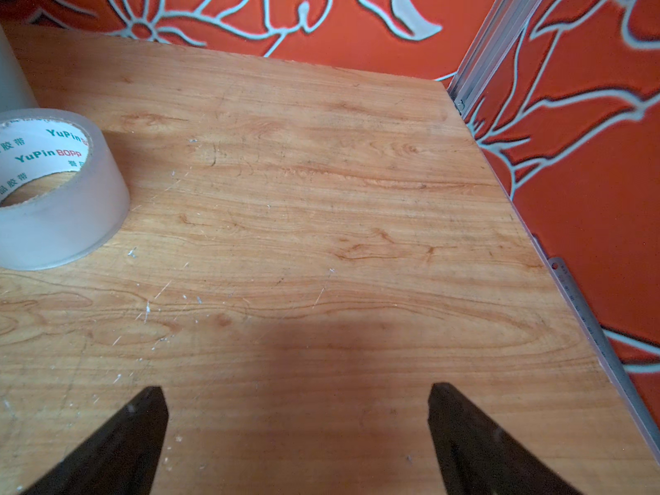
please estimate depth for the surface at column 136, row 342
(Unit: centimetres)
15.1 centimetres from the camera.
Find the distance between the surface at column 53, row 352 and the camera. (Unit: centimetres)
Roughly 13.8 centimetres.
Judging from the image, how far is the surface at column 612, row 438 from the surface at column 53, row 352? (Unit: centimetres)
Roughly 33.9 centimetres in a straight line.
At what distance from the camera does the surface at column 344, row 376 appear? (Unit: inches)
Roughly 6.8 inches.
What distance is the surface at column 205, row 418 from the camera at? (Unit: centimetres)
14.3 centimetres or so.
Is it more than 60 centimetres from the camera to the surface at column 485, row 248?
nope
